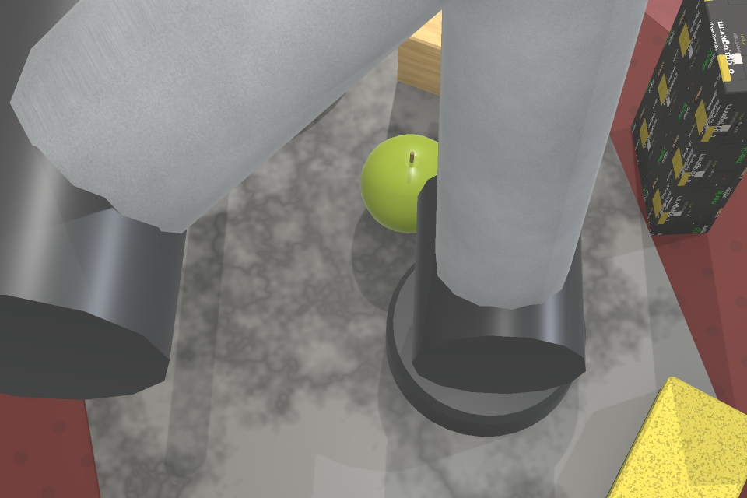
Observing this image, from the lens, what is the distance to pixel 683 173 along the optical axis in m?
0.679

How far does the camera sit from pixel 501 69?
0.387m

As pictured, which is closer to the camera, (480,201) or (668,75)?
(480,201)

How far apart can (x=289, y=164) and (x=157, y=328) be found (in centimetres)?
45.2

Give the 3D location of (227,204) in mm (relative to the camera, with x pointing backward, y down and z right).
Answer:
(-762, -30, -98)

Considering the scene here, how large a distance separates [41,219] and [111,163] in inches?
0.96

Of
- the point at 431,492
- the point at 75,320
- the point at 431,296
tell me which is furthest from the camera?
the point at 431,492

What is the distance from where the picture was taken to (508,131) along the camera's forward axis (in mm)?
419

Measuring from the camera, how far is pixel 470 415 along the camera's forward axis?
665mm

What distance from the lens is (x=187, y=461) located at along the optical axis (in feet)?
2.254

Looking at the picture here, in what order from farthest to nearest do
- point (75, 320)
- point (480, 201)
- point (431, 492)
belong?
point (431, 492) > point (480, 201) > point (75, 320)

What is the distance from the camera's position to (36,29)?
334 millimetres

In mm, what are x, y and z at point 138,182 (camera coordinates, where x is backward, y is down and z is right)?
(-319, -19, -66)

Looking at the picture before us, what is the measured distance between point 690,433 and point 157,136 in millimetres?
459

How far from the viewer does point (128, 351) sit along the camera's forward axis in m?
0.334

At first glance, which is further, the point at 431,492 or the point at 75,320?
the point at 431,492

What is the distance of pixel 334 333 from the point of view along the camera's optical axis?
0.723 metres

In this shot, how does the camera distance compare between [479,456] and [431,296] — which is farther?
[479,456]

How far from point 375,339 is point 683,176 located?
0.707 ft

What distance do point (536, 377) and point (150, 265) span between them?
334mm

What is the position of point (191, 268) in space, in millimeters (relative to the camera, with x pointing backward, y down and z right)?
(-742, 13, -120)

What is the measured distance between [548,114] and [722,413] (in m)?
0.342

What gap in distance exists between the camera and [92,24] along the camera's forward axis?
31.1 centimetres
